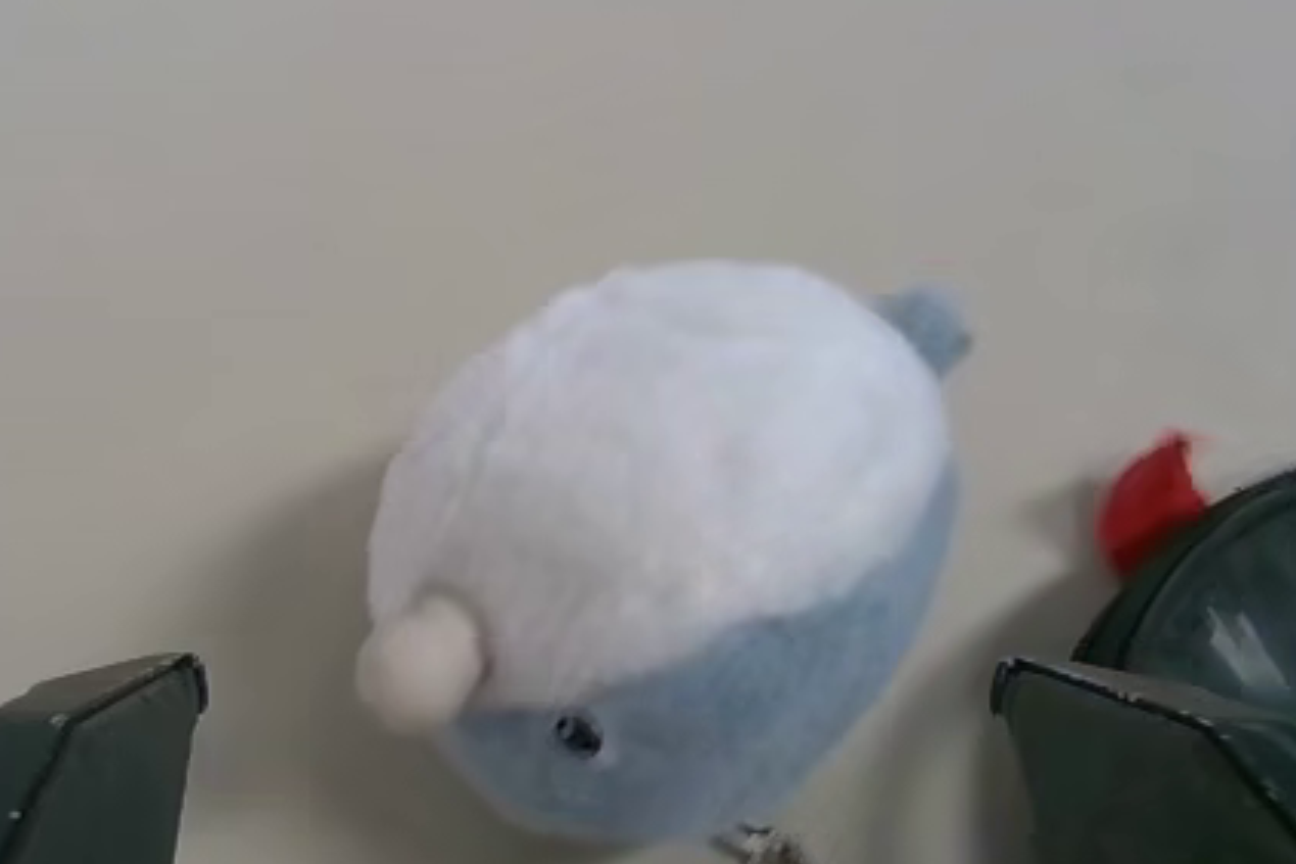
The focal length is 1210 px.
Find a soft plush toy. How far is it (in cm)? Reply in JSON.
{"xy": [660, 540], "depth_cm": 12.4}
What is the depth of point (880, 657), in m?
0.136
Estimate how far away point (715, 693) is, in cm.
12.6
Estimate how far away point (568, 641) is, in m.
0.126
